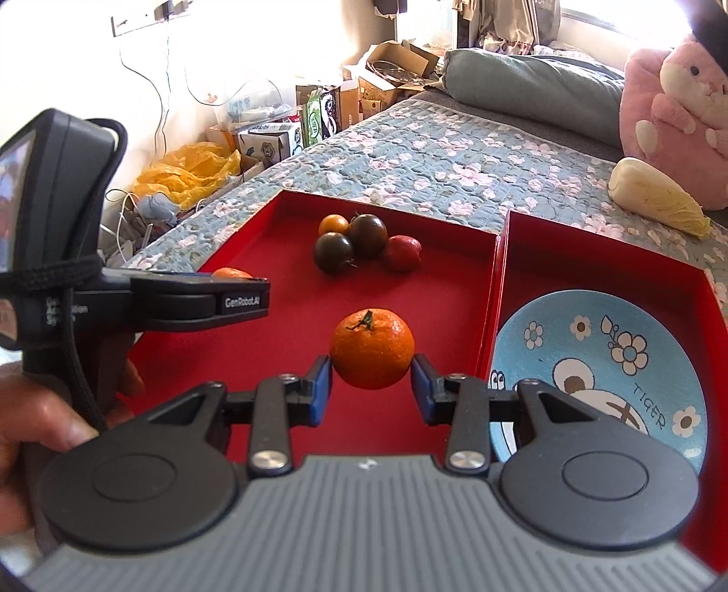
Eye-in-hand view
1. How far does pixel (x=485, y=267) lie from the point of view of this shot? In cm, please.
About 31 cm.
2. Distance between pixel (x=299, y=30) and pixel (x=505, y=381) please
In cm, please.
About 179 cm.
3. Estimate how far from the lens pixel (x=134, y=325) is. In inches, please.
About 4 in.
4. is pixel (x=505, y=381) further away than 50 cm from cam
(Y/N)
N.
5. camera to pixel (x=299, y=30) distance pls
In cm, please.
About 133 cm.
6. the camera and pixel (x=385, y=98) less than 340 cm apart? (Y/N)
Y.
